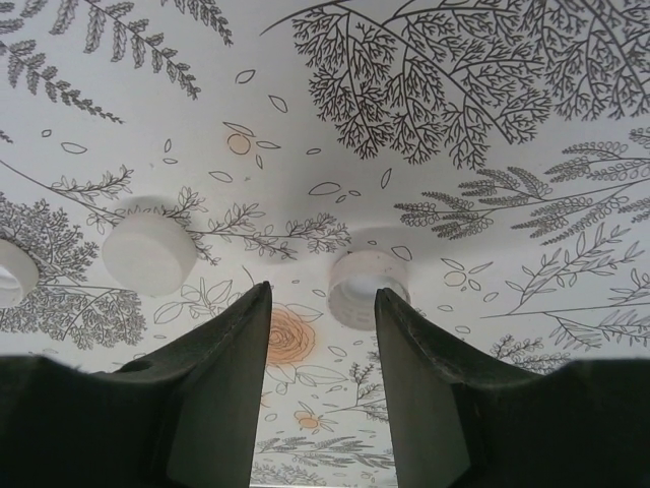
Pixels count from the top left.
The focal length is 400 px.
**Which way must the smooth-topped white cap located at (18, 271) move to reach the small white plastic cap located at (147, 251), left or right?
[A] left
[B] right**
B

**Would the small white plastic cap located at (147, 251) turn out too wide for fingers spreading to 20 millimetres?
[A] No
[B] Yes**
B

